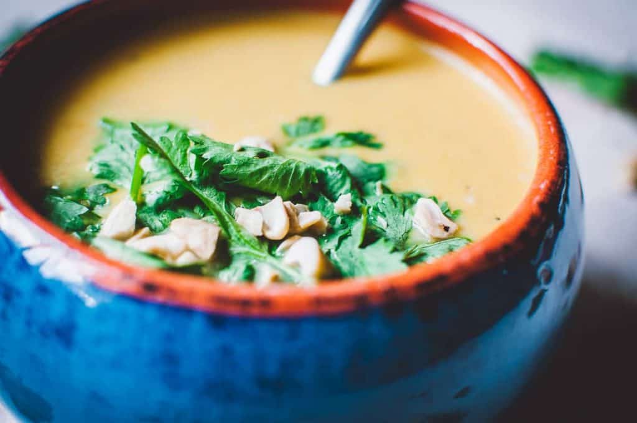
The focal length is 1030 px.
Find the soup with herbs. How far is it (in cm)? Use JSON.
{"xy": [281, 153], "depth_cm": 24.5}
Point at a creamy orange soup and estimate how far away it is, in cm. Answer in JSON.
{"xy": [277, 88], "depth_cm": 27.3}
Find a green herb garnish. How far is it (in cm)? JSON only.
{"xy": [248, 183], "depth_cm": 21.5}
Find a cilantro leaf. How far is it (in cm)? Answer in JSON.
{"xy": [216, 207], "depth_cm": 20.6}
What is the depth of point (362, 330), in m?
0.180
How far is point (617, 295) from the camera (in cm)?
29.4
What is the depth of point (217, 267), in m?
0.198
